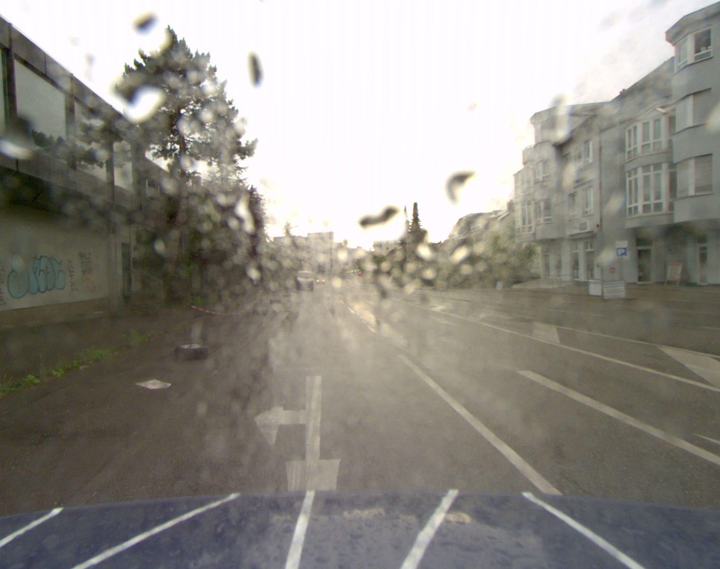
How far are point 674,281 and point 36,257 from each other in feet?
97.3

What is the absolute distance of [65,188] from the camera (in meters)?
10.8

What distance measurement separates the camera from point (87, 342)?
941 centimetres

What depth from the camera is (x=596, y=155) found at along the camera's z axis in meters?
26.0

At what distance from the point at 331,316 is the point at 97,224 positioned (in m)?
9.73

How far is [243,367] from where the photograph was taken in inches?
304

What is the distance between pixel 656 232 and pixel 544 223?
7451 mm

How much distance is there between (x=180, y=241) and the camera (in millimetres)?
20665

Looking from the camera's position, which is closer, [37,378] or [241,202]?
[37,378]

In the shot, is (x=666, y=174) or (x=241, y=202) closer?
(x=666, y=174)

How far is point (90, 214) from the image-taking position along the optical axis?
12.9 meters

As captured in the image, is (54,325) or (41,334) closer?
(41,334)

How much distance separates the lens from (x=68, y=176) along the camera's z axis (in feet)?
36.1

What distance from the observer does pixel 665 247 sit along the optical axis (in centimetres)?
2488

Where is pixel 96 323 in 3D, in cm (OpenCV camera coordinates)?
(-860, 128, 1279)

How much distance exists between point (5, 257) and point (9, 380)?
6.36 metres

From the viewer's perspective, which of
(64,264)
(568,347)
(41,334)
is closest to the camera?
(568,347)

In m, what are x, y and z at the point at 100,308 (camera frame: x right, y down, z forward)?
(-10.10, 0.93, 15.24)

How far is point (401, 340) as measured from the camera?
10598mm

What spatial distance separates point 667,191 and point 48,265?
26.7 m

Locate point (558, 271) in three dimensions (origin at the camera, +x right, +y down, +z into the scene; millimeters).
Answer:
(14210, -973, 32838)

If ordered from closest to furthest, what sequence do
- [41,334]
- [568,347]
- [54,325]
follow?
[568,347] < [41,334] < [54,325]

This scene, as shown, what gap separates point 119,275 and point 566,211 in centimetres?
2809
